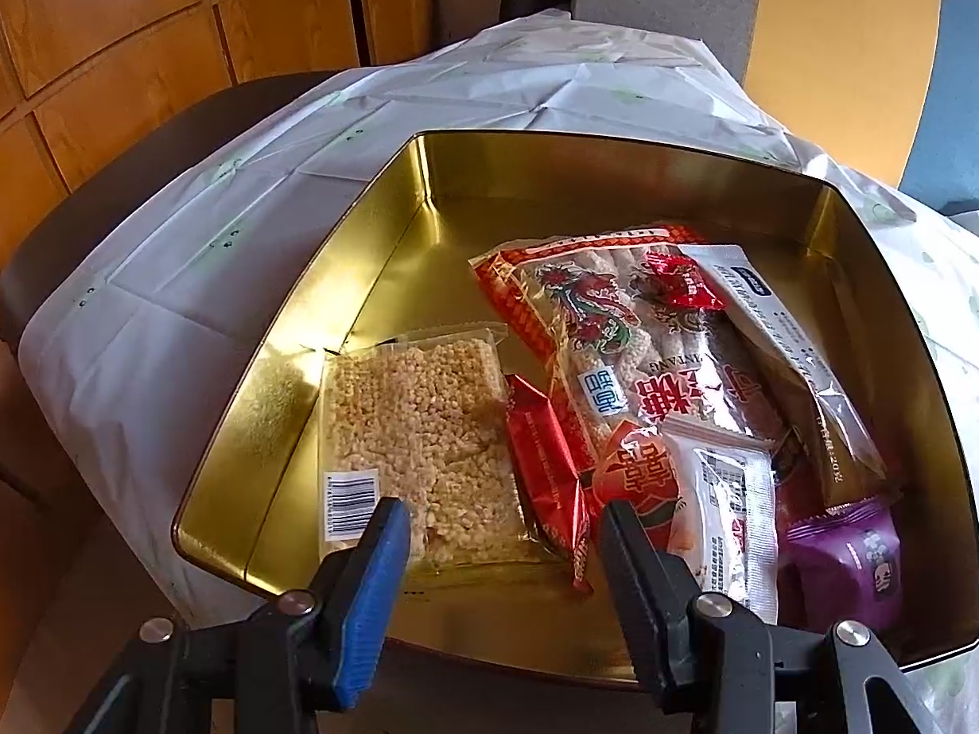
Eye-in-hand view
If the white packet located at (724, 515) were nudged toward the picture's centre line, which way would it travel, left or right?
Options: left | right
Answer: left
Which side of the red snack packet located at (543, 458), right or left from the camera's view, is farther from the white packet located at (724, 515) for a hand to reach in?
Options: left | right
Answer: left
